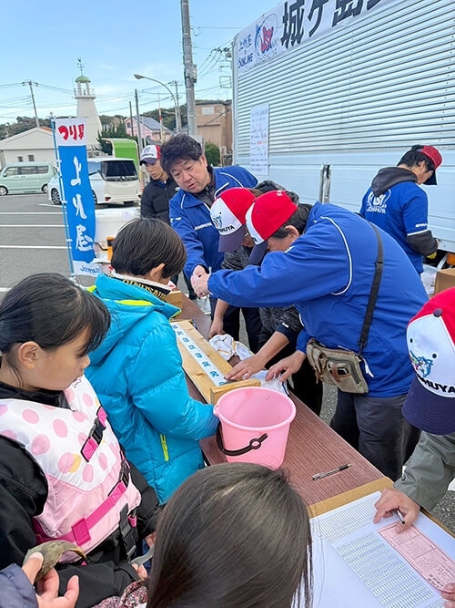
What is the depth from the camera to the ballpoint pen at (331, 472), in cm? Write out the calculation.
Edge pixels: (312, 478), (351, 465)
True span parallel to the image plane ≈ 13.5 cm
Span in pixels = √((351 - 312)² + (478 - 465)²) = 41 px
Focal length ≈ 390 px
Depth = focal length × true span / span in pixels = 390 × 13.5 / 41 = 128.4 cm
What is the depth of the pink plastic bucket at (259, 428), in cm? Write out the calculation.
Edge pixels: (213, 412), (296, 412)
True span parallel to the image plane ≈ 28.2 cm
Span in pixels = 296 - 213 = 83 px
Depth = focal length × true span / span in pixels = 390 × 28.2 / 83 = 132.5 cm
